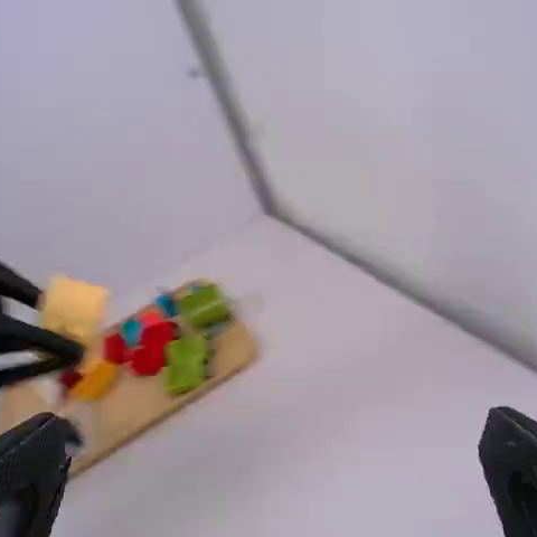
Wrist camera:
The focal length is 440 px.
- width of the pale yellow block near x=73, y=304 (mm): 36
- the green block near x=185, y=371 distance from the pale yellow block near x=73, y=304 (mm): 335
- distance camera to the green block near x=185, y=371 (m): 0.57
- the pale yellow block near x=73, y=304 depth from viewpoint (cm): 25
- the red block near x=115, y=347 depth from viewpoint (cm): 68
